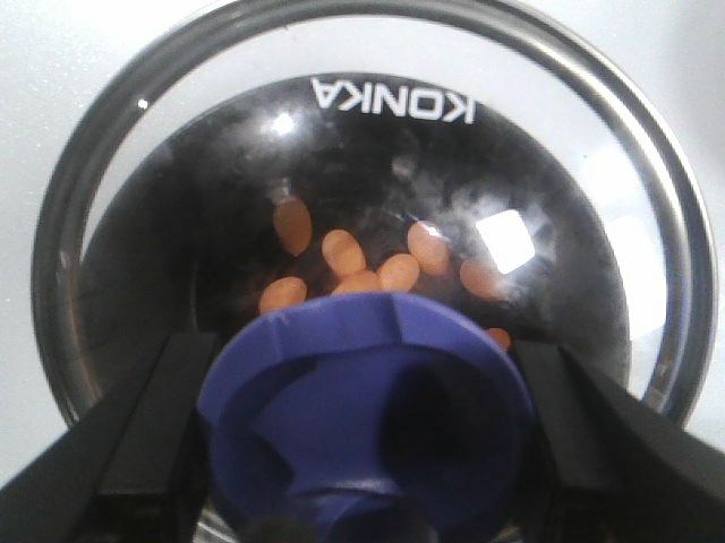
Which sits closer to the camera, the point at 50,89 or the point at 372,48, in this frame?
Answer:
point at 372,48
Which sits closer to the camera, the point at 215,481 or the point at 118,94, in this frame?
Answer:
point at 215,481
I want to know how far the point at 50,89 is from the point at 215,481. I need it in m. Number only.
Answer:
0.227
i need the depth for the point at 579,370
I need it in m. Number only.
Answer:
0.073
What distance separates the point at 431,464 from the camera in m? Number only.
Answer:
0.067
i need the depth for the point at 299,488
I need it in m. Number only.
Answer:
0.067
